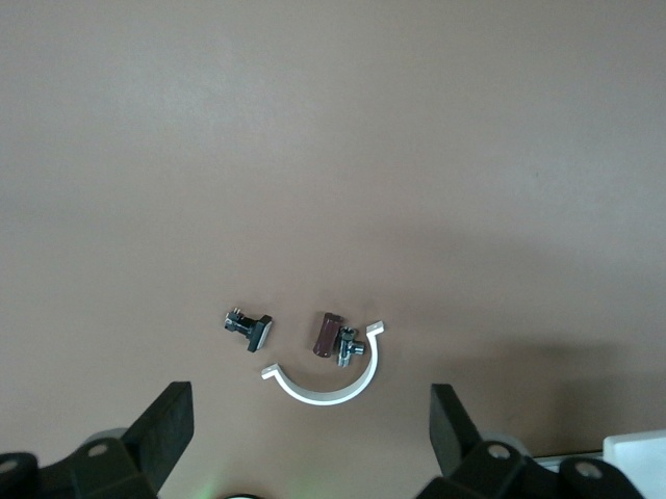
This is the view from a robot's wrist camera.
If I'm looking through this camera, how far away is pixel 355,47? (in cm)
52.6 centimeters
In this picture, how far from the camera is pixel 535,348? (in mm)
619 millimeters
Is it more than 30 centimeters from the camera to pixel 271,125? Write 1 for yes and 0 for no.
1
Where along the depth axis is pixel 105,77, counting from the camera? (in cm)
53.5 centimeters
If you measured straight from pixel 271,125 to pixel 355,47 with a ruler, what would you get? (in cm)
15.0 centimeters
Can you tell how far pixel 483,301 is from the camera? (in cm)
60.3 centimeters
